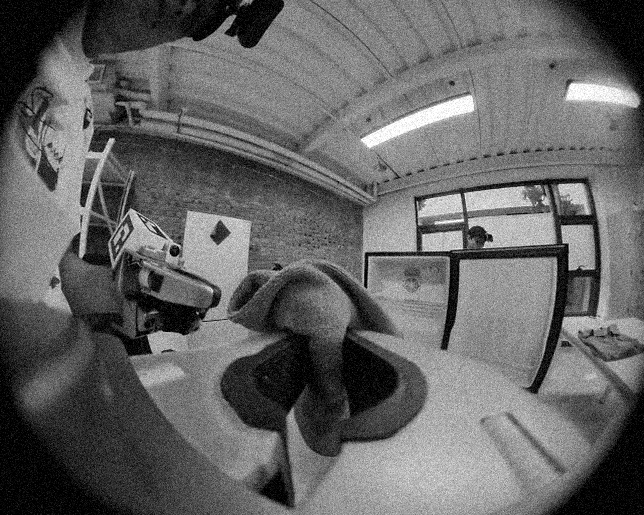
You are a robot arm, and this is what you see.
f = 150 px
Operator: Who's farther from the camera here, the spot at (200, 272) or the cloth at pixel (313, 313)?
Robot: The spot at (200, 272).
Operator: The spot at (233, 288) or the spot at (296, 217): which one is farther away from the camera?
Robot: The spot at (296, 217).
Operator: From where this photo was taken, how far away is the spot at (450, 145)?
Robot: 145 centimeters.
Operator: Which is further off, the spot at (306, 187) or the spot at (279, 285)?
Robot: The spot at (306, 187).
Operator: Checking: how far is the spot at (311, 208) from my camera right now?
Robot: 229 centimeters.
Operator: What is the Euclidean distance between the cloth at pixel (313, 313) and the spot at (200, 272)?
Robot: 121 centimeters.
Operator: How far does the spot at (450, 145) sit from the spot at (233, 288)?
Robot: 301 centimeters.
